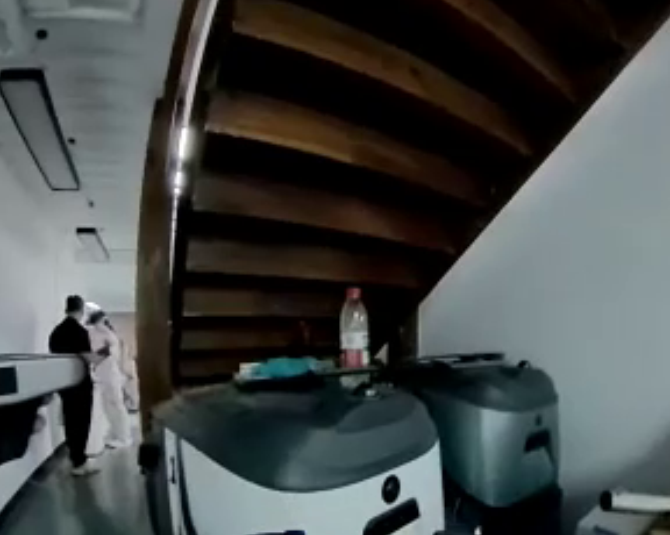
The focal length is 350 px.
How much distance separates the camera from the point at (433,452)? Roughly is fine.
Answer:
619mm.
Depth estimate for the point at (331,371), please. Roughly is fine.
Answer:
Approximately 662mm.
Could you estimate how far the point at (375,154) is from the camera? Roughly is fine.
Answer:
Roughly 1209mm.
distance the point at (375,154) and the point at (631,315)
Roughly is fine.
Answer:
Just about 1034mm.
